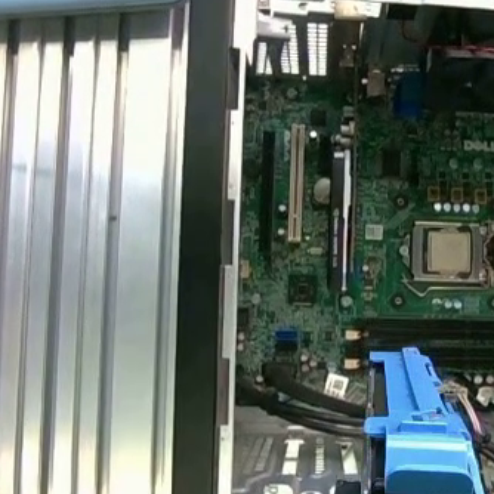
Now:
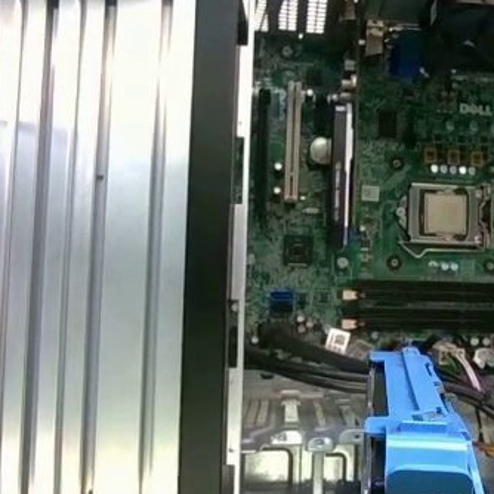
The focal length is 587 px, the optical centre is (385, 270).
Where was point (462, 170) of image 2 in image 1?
[465, 208]
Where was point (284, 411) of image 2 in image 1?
[286, 449]
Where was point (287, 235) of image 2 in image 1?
[292, 275]
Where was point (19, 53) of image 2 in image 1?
[38, 101]
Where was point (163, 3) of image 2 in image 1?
[173, 48]
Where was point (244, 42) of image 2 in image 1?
[235, 105]
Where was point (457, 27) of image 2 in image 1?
[454, 74]
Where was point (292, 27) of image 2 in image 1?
[295, 71]
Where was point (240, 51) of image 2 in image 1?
[230, 114]
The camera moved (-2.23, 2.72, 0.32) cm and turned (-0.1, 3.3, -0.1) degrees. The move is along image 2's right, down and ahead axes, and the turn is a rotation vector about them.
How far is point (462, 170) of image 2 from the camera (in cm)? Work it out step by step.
In image 1: (465, 208)
Lens distortion: small
Without the rotation = (465, 208) rotated by (0.1, -3.3, 0.1) degrees = (431, 207)
Parallax in y = 207 − 170 = 37 px
Pixels from centre = 207 − 270 = -63 px
Depth = (focal length × move down − pixels from centre × move ahead) / parallax = (587 × 2.72 − (-63) × 0.32) / 37 = (1596.64 − (-20.16)) / 37 = 1616.8 / 37 = 43.7 cm
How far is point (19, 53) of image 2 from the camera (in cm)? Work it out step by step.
In image 1: (38, 101)
Lens distortion: small
Without the rotation = (38, 101) rotated by (0.1, -3.3, 0.1) degrees = (-9, 93)
Parallax in y = 93 − 53 = 40 px
Pixels from centre = 93 − 270 = -177 px
Depth = (focal length × move down − pixels from centre × move ahead) / parallax = (587 × 2.72 − (-177) × 0.32) / 40 = (1596.64 − (-56.64)) / 40 = 1653.28 / 40 = 41.3 cm
